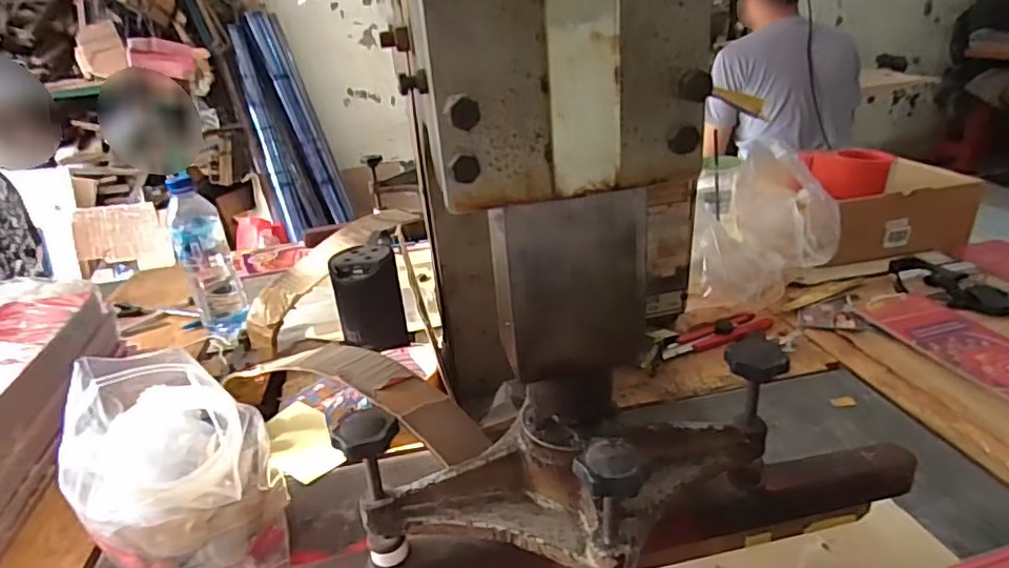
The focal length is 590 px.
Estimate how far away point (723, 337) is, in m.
0.719
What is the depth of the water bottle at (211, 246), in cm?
81.1
